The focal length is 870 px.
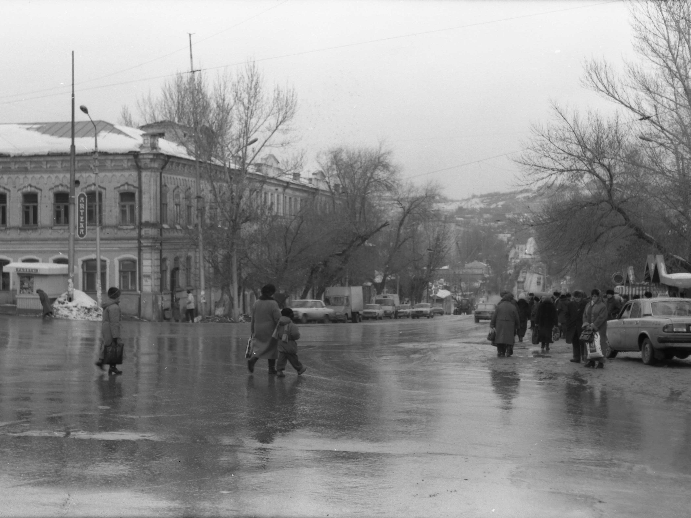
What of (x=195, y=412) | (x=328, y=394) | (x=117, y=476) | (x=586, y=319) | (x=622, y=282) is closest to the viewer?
(x=117, y=476)

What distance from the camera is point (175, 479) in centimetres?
765

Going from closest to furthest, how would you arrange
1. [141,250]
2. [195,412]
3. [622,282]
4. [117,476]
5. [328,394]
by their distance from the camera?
[117,476]
[195,412]
[328,394]
[622,282]
[141,250]

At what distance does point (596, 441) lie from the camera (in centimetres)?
1018

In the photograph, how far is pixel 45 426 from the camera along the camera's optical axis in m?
10.3

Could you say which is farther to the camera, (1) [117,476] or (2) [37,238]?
(2) [37,238]

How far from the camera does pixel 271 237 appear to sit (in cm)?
5753

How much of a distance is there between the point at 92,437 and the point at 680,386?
11.3 metres

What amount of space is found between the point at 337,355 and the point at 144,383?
28.4 ft

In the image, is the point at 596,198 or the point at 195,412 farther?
the point at 596,198

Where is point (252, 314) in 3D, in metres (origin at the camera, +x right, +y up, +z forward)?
(-1.78, -1.08, 16.66)

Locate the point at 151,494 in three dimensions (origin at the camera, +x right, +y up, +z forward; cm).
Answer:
(-159, -194, 709)

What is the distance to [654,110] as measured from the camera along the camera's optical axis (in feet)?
117

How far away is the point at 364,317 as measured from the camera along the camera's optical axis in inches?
2854

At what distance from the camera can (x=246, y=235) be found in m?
55.3

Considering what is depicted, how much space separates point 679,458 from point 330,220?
5515 cm

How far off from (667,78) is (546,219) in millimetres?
7615

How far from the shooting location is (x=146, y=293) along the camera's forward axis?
52.7 meters

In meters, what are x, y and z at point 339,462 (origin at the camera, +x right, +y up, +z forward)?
(-0.06, -2.01, 8.57)

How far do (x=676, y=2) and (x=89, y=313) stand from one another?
98.7ft

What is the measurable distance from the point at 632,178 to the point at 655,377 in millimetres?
20062

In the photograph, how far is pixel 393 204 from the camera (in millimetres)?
77288
